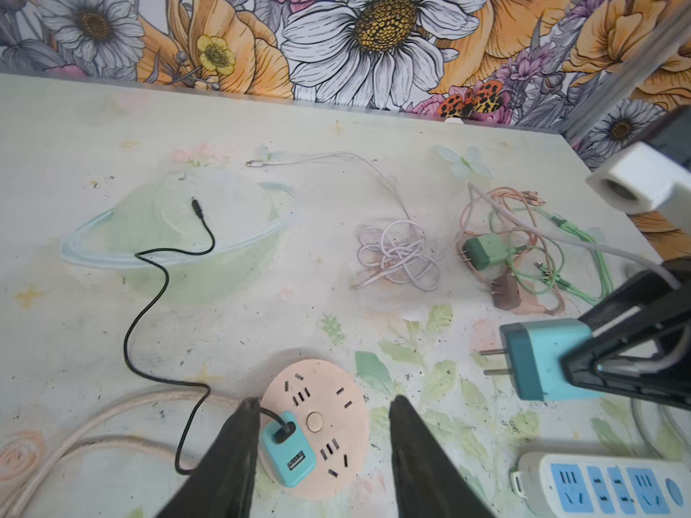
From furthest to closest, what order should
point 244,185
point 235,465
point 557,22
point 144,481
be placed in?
1. point 557,22
2. point 244,185
3. point 144,481
4. point 235,465

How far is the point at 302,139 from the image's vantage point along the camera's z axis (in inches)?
18.98

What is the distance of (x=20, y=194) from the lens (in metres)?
0.31

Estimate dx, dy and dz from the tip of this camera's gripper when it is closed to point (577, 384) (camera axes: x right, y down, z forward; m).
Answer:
(0.136, 0.019, 0.079)

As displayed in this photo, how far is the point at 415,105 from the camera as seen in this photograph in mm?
628

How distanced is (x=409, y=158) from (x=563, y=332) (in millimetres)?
408

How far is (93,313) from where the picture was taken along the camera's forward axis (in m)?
0.27

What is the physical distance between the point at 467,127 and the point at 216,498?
72.2 centimetres

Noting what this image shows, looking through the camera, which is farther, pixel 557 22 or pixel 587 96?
pixel 587 96

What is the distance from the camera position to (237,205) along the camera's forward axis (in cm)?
38.2

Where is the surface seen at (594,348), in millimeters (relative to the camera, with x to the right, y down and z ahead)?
(136, 46, 171)

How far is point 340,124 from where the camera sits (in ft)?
1.74

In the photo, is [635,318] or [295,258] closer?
[635,318]

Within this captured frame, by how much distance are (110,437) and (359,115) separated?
56.3 centimetres

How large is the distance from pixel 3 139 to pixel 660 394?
2.138ft

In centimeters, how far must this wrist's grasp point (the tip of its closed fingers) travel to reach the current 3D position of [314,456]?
13.9

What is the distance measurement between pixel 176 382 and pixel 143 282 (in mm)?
110

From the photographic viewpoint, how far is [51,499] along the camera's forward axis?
0.21 meters

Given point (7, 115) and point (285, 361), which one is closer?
point (285, 361)

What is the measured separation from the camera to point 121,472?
0.23 m

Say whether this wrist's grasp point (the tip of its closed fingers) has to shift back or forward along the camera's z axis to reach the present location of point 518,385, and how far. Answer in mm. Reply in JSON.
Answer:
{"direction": "forward", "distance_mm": 93}

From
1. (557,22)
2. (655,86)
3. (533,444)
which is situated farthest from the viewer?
(655,86)

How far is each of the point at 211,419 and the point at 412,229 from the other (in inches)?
13.31

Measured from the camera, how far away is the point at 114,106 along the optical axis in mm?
407

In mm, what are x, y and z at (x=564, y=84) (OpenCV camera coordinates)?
(480, -362, 666)

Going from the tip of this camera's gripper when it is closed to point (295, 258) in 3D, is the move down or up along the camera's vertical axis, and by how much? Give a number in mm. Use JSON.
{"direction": "up", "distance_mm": 49}

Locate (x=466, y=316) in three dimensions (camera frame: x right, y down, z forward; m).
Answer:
(0.156, 0.070, 0.394)
